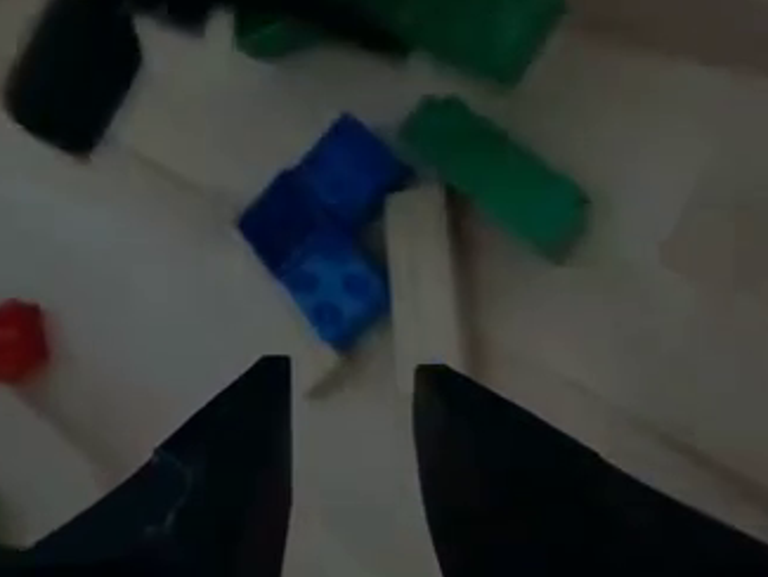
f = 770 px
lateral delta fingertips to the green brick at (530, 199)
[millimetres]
right 65
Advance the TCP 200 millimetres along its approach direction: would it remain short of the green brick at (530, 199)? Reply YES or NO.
NO.
